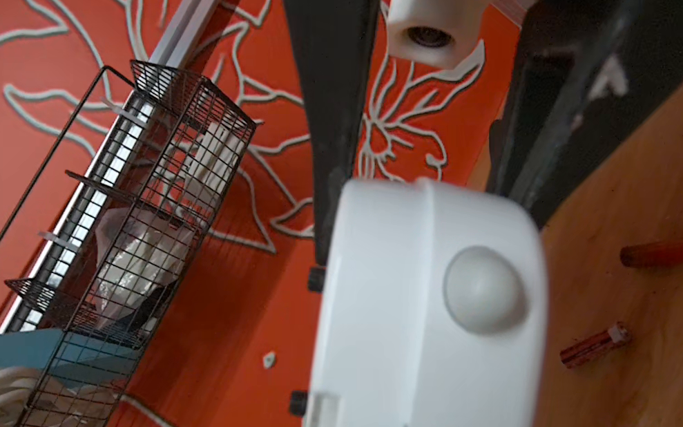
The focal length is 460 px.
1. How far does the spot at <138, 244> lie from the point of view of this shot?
It's 41.0 centimetres away.
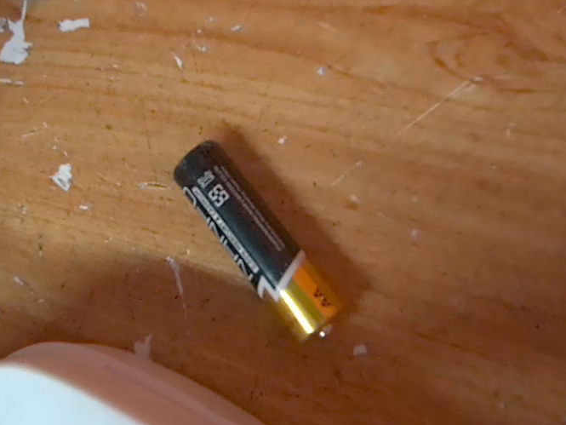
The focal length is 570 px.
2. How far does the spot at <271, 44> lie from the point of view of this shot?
It's 15.0 centimetres away.
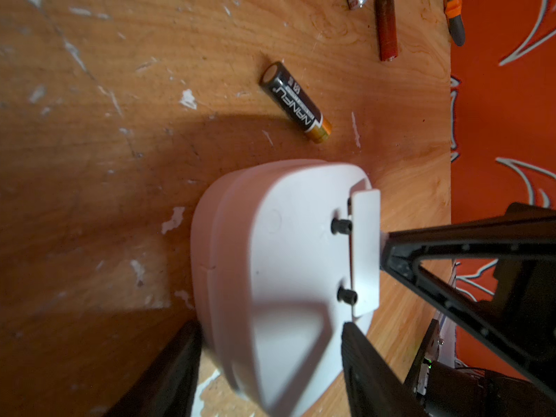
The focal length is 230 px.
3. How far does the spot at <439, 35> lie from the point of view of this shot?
It's 35.6 centimetres away.
